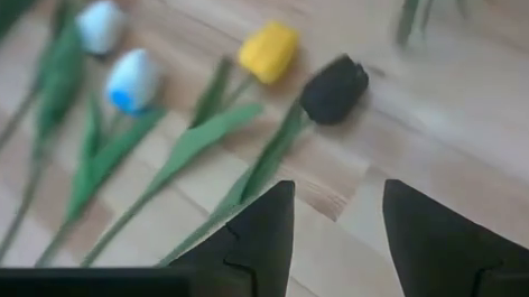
Planning a pinch grasp: is the dark tulip located at (334, 90) narrower than the 2 centimeters finger gap? True or false? false
Planning a pinch grasp: is the yellow tulip located at (267, 50) narrower than the 3 centimeters finger gap? True or false? false
Planning a pinch grasp: is the blue-white tulip located at (103, 18) narrower than the 1.9 centimeters finger gap? True or false? false
I'm curious how long the dark tulip located at (334, 90) is. Roughly 4.5 centimeters at its longest.
Which sits in front relative to the camera, the blue-white tulip located at (103, 18) or the yellow tulip located at (267, 50)? Closer: the yellow tulip
Which is more close to camera, the stem located at (8, 130) or the dark tulip located at (334, 90)? The dark tulip is in front.
